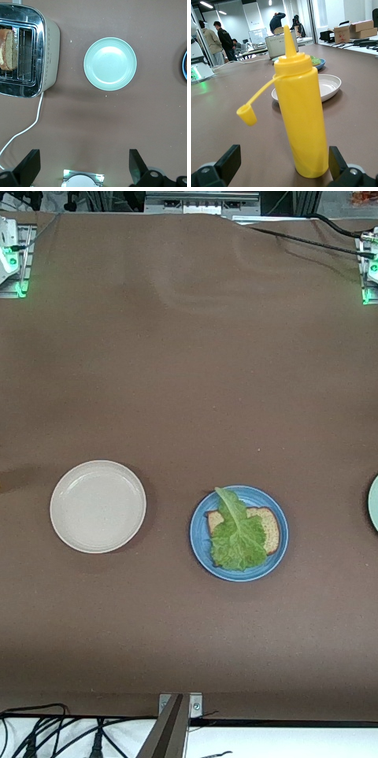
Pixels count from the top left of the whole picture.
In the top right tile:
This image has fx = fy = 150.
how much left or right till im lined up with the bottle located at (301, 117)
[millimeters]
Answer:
16 mm right
